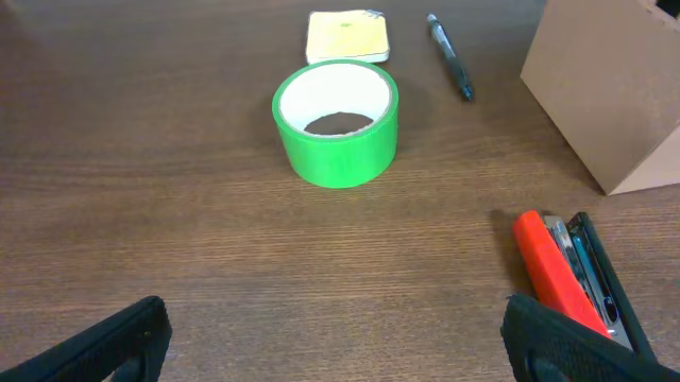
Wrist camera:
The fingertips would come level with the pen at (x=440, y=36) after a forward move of 30.6 cm.
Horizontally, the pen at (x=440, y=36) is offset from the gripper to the right.
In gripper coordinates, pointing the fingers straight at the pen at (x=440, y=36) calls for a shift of 9.9 cm to the right and 6.1 cm up.
